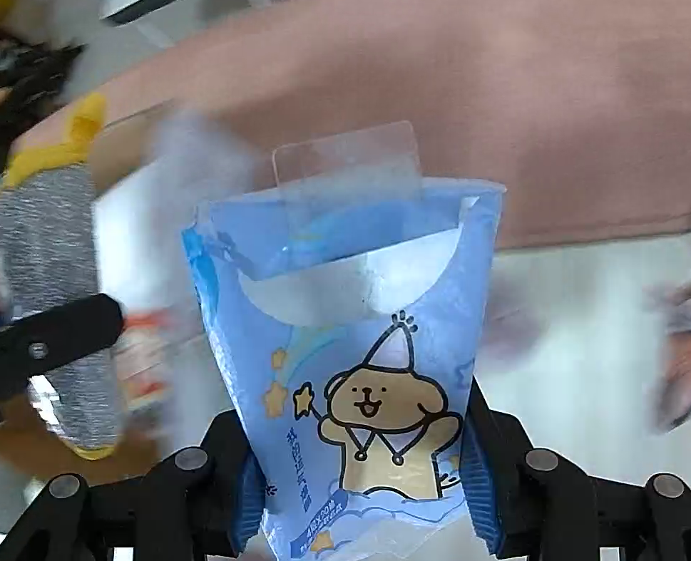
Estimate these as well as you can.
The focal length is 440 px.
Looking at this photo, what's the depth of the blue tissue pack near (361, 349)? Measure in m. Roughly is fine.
Around 0.09 m.
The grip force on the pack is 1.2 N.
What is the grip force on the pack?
The grip force on the pack is 1.2 N.
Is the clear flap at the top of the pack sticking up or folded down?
The clear flap is sticking up past the pack's top edge.
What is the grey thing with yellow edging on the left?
It looks like a grey textured fabric item with yellow trim.
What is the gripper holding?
A blue pack with a cartoon dog
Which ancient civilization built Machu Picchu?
Machu Picchu was built by the Inca.
